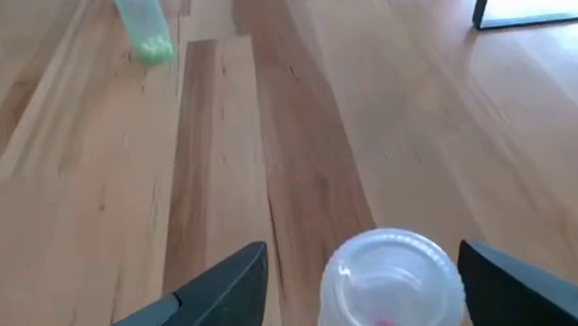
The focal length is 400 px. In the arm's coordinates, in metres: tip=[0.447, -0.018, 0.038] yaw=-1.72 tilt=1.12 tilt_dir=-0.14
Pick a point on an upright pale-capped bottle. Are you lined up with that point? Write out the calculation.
Upright pale-capped bottle: pixel (392, 298)
Where the gripper would land if it went straight down: (371, 256)
Error right in the image ≈ 0.003 m
Error up in the image ≈ -0.017 m
Image right, in the arm's axes = (cos(yaw), sin(yaw)) = (cos(-1.72), sin(-1.72)) = (-0.149, -0.989)
Image up, in the arm's axes = (-sin(yaw), cos(yaw)) = (0.989, -0.149)
Move = error right × image right + error up × image up = 0.003 × (-0.149, -0.989) + (-0.017) × (0.989, -0.149) = (-0.017, 0.000) m
New position = tip + move = (0.447, -0.018) + (-0.017, 0.000) = (0.430, -0.018) m
Distance to move = √((-0.017)² + 0.000²) = 0.017 m
Lined up (within 0.02 m)? 0.017 < 0.02, so yes
